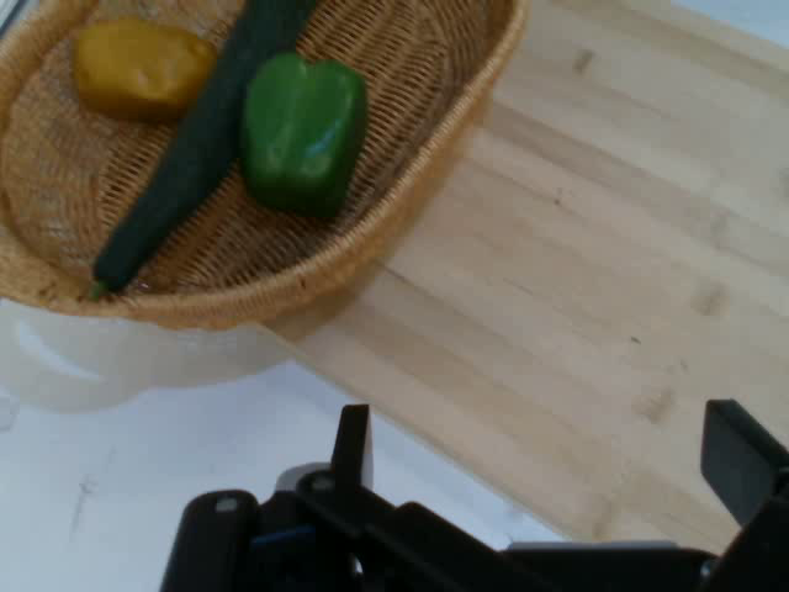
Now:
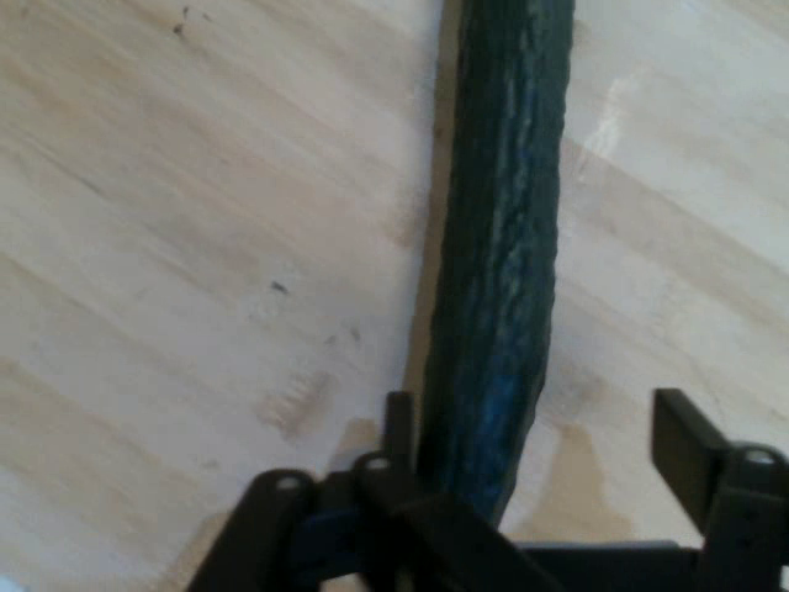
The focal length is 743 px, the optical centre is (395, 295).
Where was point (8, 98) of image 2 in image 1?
[486, 249]
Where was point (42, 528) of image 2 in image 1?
[534, 472]
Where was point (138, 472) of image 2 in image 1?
[580, 444]
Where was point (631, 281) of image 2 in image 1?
out of view
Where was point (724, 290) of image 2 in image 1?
out of view
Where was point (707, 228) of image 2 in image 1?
out of view
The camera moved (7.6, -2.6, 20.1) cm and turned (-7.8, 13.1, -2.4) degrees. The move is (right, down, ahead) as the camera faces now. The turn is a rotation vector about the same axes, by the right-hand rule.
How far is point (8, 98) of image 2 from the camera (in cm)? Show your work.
Same point in image 1: (486, 249)
Lens distortion: small
With the camera's turn undone = (486, 249) rotated by (7.8, -13.1, 2.4) degrees = (319, 146)
Disparity in x = 319 - 8 = 311 px
Pixels from centre = 319 - 395 = -76 px
Depth = (focal length × move right - pixels from centre × move ahead) / disparity = (743 × 7.6 - (-76) × 20.1) / 311 = (5646.8 - (-1527.6)) / 311 = 7174.4 / 311 = 23.1 cm
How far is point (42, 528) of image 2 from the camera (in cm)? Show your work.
Same point in image 1: (534, 472)
Lens distortion: small
With the camera's turn undone = (534, 472) rotated by (7.8, -13.1, 2.4) degrees = (356, 368)
Disparity in x = 356 - 42 = 314 px
Pixels from centre = 356 - 395 = -39 px
Depth = (focal length × move right - pixels from centre × move ahead) / disparity = (743 × 7.6 - (-39) × 20.1) / 314 = (5646.8 - (-783.9)) / 314 = 6430.7 / 314 = 20.5 cm
